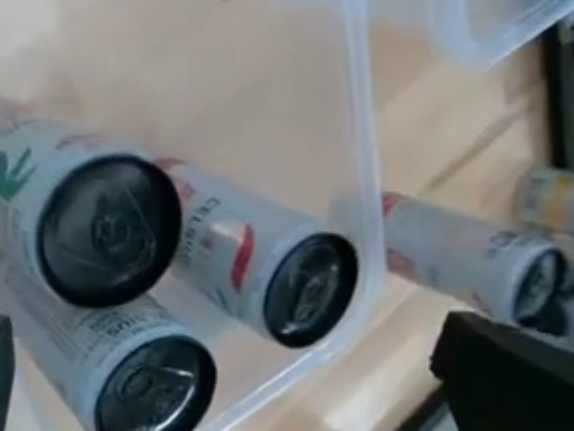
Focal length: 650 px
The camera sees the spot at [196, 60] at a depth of 16 inches.
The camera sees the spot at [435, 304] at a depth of 27 inches.
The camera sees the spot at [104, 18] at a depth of 14 inches.
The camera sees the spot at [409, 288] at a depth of 25 inches.
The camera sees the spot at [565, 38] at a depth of 26 inches.
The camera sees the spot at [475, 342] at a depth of 4 inches.
